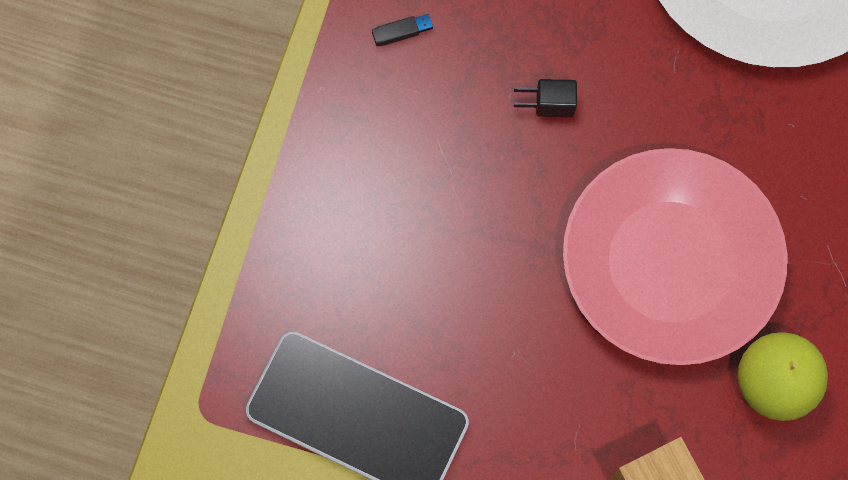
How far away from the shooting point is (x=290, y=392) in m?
1.234

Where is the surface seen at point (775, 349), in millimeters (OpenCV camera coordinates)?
(255, 79, 1198)

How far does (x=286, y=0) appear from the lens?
6.644ft

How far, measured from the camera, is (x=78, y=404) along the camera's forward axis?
1887mm

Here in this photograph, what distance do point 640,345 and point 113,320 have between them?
855 mm

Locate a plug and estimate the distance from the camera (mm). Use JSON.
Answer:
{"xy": [552, 98], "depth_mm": 1280}

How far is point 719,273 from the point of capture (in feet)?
4.157

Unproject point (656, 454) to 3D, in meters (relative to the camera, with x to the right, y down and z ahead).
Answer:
(0.163, 0.150, 1.160)

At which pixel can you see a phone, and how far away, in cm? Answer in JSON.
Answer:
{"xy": [355, 413], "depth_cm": 123.1}

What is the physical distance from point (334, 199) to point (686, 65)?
300 millimetres

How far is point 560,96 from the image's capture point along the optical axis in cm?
128.1

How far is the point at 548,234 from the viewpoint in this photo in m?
1.278

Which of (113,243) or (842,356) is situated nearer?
(842,356)

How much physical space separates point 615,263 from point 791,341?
148mm

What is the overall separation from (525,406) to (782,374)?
0.191 meters

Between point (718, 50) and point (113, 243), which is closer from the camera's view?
point (718, 50)

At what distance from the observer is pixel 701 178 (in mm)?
1277

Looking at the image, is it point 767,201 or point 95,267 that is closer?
point 767,201

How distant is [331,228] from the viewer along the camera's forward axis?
1278 mm
